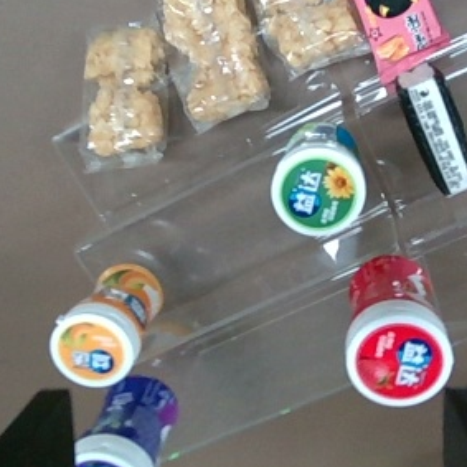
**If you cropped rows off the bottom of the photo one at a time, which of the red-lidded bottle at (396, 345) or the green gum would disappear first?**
the red-lidded bottle

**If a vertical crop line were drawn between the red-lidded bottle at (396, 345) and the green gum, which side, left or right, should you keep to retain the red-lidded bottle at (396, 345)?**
right

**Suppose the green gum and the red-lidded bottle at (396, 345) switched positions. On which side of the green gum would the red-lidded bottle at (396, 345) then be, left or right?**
left

